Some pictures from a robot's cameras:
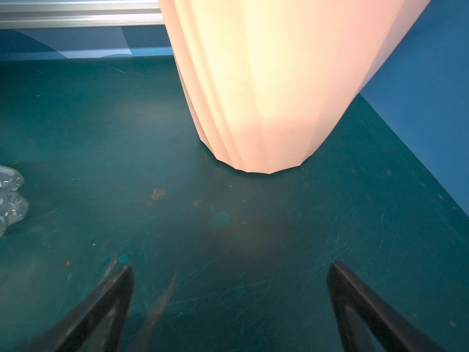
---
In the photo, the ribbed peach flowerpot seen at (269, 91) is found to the right of the gripper.
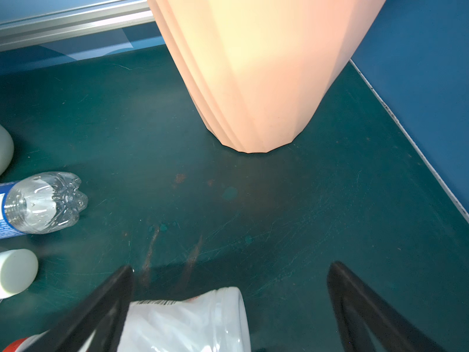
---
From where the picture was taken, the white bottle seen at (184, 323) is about 0.141 meters away.
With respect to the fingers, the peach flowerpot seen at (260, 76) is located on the right.
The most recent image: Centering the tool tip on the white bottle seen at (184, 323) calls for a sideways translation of 0.027 meters left.
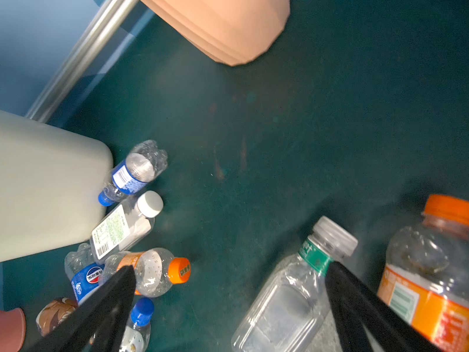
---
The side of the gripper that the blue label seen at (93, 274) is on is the left.
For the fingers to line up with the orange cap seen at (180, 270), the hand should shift 0.059 meters left.
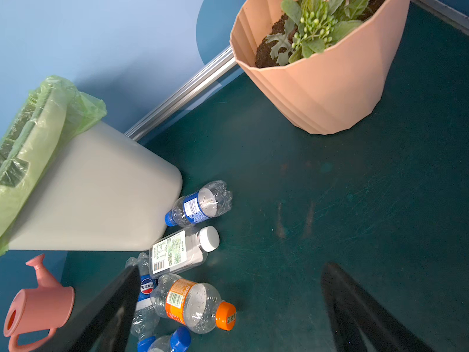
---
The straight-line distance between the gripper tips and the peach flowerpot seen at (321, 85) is 0.211 meters.
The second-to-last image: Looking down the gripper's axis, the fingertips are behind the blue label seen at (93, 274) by 0.166 meters.
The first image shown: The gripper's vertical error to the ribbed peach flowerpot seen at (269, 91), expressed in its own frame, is 0.069 meters up.
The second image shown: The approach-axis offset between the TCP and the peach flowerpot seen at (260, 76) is 0.091 meters.
